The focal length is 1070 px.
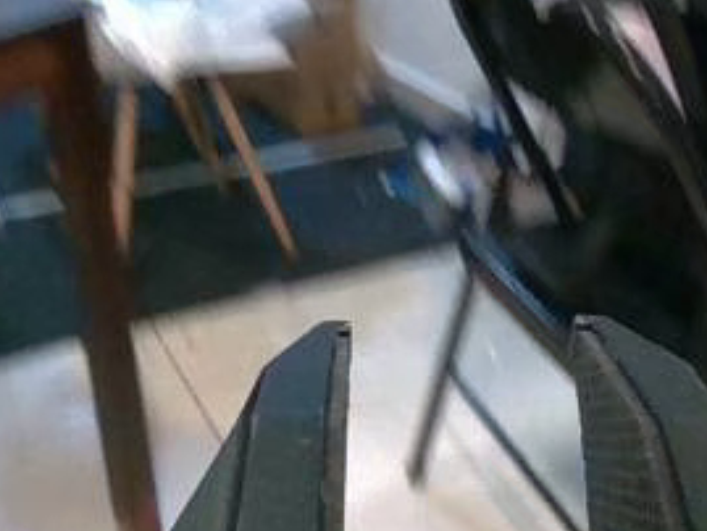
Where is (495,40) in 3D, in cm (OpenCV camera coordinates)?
(15.0, -23.8, 111.9)

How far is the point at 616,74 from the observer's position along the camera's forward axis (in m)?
0.89

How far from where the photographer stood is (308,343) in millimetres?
115

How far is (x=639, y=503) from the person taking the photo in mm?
86

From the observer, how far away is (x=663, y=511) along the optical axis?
0.08 meters

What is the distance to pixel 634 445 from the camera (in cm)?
8.9

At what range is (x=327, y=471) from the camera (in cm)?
8.6

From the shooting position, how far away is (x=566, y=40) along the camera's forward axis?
94.9cm

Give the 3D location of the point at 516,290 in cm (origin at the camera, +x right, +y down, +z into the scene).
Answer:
(17.2, 2.5, 113.2)

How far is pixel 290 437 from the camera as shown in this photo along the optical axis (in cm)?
8.8

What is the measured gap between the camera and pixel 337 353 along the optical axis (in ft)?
0.38

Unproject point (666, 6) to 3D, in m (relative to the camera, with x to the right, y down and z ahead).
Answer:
(0.273, -0.227, 0.923)

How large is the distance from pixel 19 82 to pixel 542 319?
1.834ft
